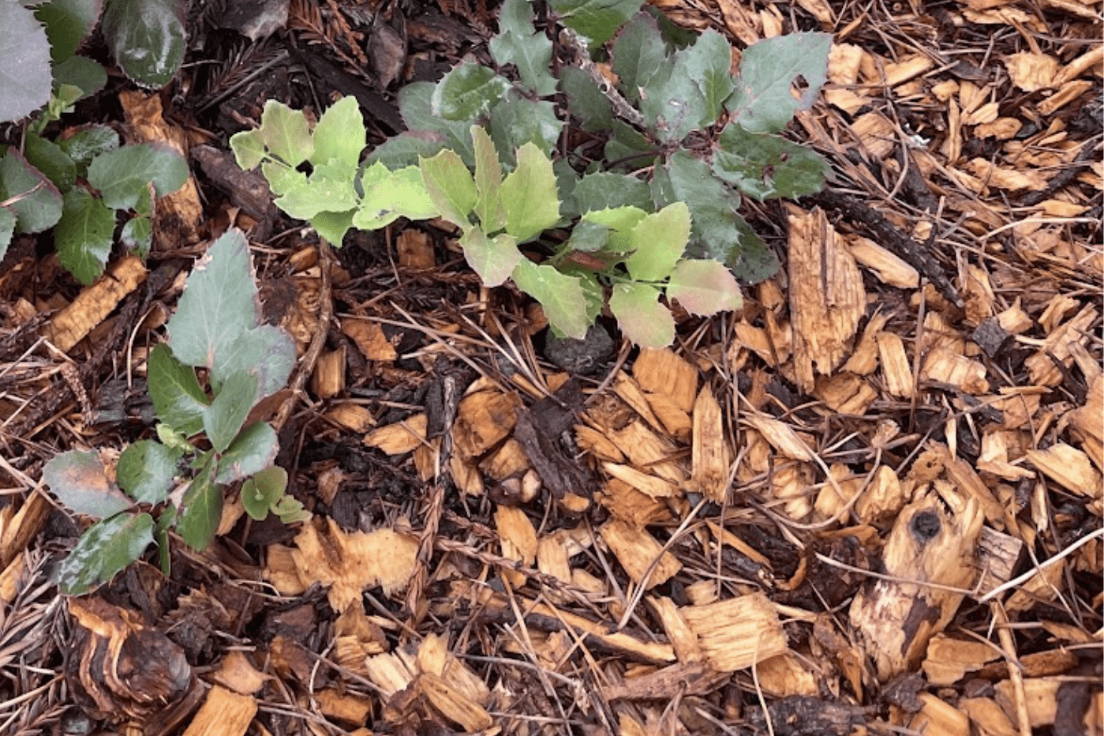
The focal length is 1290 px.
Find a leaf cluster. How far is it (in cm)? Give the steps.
Pixel: (188, 429)
Edges: (80, 593), (251, 260)
Span in pixels = sqrt((251 - 80)**2 + (593 - 260)**2) = 374 px
True span ~ 12.9 cm
Distance from the camera = focal length * true span / span in pixels = 1290 * 12.9 / 374 = 44.5 cm
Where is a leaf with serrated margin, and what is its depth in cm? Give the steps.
Pixel: (779, 80)
Edges: (738, 123), (823, 33)
Span in pixels = sqrt((823 - 738)**2 + (123 - 33)**2) = 124 px
True span ~ 4.5 cm
Distance from the camera = focal length * true span / span in pixels = 1290 * 4.5 / 124 = 46.8 cm
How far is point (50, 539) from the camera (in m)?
0.467
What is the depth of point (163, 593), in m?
0.457
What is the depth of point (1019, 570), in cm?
44.8
